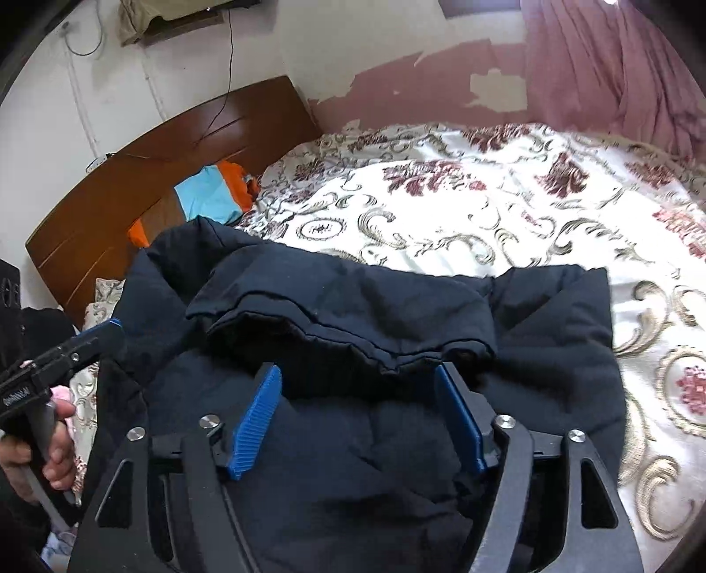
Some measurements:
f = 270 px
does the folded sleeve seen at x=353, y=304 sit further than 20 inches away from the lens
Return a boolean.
False
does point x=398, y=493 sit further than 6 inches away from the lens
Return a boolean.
False
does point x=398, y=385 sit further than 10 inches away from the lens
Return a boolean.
False
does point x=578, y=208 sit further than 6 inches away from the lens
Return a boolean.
True
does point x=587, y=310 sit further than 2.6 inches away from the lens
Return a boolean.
True
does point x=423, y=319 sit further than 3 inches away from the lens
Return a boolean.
True
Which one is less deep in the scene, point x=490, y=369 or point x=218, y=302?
Point x=490, y=369
